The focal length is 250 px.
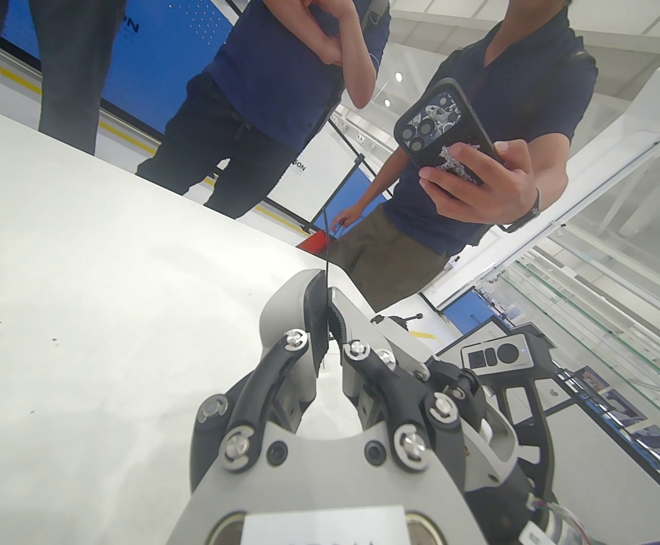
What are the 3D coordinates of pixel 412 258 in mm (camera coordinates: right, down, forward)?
(265, -66, 709)

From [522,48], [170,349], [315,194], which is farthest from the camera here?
[315,194]

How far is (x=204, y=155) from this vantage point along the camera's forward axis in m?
0.686

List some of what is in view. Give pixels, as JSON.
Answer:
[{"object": "thin black zip tie", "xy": [328, 242]}]

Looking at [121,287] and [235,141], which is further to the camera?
[235,141]

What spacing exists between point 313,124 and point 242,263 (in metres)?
0.551

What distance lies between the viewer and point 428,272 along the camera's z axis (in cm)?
72.7

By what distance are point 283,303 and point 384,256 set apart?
2.199 feet

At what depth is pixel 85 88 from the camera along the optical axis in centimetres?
70.1

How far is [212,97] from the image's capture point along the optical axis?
1.974ft

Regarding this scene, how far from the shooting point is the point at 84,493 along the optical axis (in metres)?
0.122

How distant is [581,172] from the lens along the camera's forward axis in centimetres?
237.6

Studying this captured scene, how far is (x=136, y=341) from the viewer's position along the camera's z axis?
20.1cm

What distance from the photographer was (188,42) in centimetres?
143.1

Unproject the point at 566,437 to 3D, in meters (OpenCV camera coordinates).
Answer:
(0.735, 0.468, 0.665)

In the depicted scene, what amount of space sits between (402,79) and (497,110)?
4.152m

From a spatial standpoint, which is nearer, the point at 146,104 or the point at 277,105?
the point at 277,105

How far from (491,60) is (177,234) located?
2.367 feet
